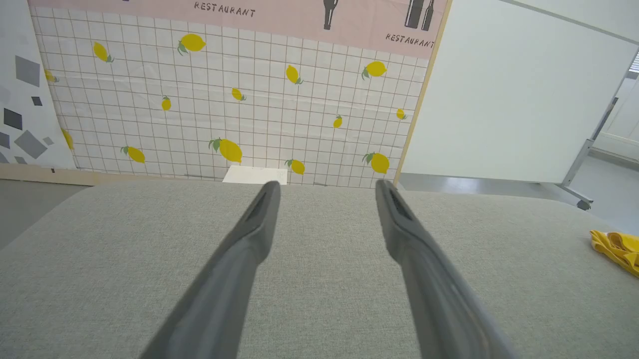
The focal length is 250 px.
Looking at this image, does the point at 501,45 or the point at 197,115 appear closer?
the point at 197,115

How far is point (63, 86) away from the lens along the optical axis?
0.75 m

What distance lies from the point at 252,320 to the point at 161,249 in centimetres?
14.7

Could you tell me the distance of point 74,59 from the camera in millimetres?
714

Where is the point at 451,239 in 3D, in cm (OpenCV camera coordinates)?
(20.1, 10.3, 36.2)

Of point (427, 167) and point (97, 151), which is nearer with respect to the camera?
point (97, 151)

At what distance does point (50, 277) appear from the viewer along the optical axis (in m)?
0.24

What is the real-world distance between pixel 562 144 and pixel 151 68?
1.94 meters

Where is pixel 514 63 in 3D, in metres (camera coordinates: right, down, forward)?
(0.866, -0.477, 1.037)

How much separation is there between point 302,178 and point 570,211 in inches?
31.29

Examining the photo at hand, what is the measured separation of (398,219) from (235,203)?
342 millimetres

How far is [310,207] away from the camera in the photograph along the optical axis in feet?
1.29

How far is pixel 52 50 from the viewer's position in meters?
0.69

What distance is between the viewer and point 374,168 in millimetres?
1006

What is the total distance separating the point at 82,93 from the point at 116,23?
0.27 m

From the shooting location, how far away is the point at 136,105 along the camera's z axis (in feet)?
2.63

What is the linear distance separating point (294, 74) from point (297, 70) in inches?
0.65

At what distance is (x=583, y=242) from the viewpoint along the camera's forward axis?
403mm

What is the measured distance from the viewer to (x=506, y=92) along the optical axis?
1101mm

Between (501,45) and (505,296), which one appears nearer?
(505,296)

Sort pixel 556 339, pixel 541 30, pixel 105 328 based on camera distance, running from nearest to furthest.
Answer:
1. pixel 105 328
2. pixel 556 339
3. pixel 541 30

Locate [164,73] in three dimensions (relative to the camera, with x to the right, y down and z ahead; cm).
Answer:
(-49.2, -31.3, 76.5)

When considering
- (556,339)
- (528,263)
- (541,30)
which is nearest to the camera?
(556,339)
